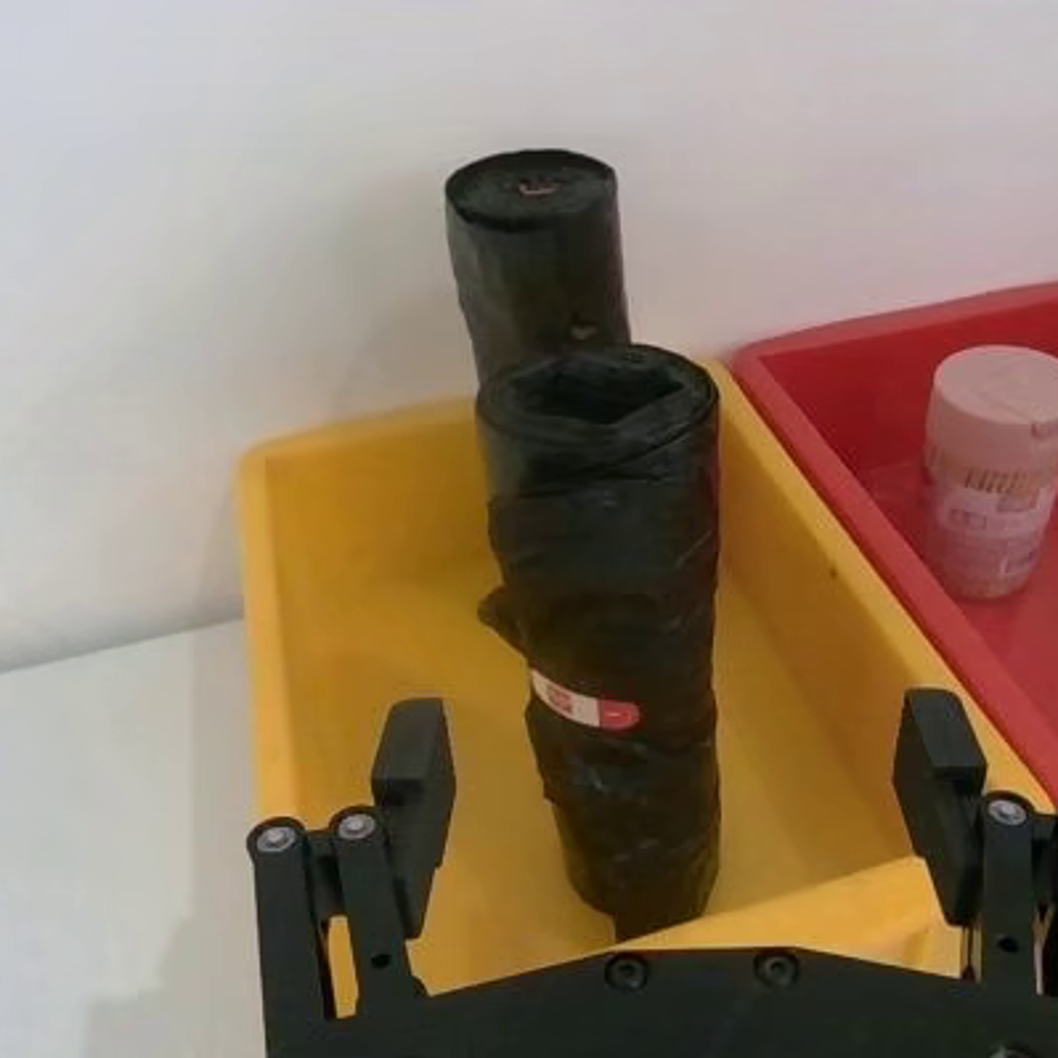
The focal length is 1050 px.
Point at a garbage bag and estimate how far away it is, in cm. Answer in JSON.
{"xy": [608, 611], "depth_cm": 21.9}
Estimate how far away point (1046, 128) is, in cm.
39.3
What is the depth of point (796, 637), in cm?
36.6
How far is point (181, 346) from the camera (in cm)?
32.1
